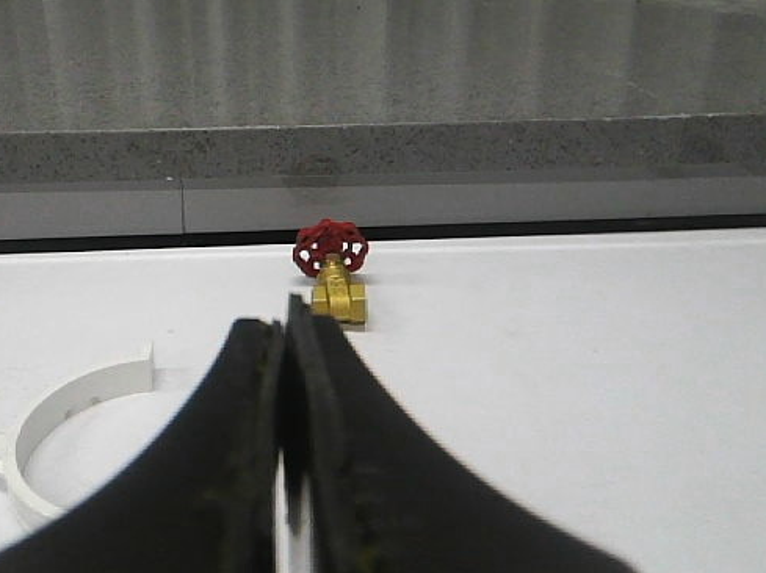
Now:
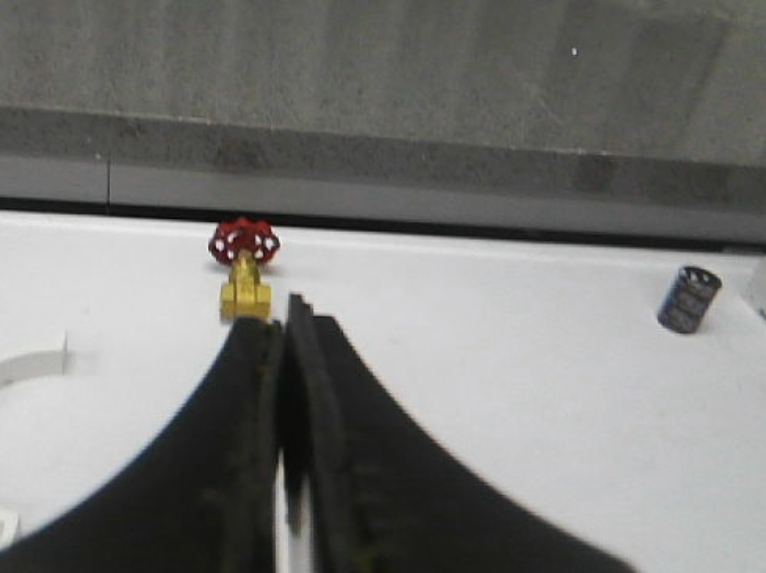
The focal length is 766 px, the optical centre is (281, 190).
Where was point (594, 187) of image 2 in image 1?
[706, 157]
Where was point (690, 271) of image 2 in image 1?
out of view
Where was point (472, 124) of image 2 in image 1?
[559, 105]
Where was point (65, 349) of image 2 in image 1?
[152, 366]
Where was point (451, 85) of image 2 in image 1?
[528, 78]
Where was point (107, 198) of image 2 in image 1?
[183, 227]
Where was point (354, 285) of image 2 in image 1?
[455, 284]
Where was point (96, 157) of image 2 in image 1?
[168, 180]
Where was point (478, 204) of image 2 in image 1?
[578, 193]
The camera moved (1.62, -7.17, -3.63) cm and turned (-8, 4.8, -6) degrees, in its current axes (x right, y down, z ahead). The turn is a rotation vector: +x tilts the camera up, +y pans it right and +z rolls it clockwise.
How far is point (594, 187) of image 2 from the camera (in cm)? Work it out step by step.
Match in image 1: (706, 157)
Lens distortion: small
Corrected for the turn = (706, 157) rotated by (8, -4.8, 6) degrees = (637, 93)
Shift in y = 93 − 187 = -94 px
Pixels from centre = 93 − 190 = -97 px
Depth = (focal length × move down − pixels from centre × move ahead) / shift = (766 × (-7.17) − (-97) × (-3.63)) / (-94) = (-5492.22 − 352.11) / (-94) = -5844.33 / (-94) = 62.2 cm
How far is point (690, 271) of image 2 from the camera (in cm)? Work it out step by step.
Match in image 1: out of view, so can't triangulate
Depth by eye ≈ 55.4 cm
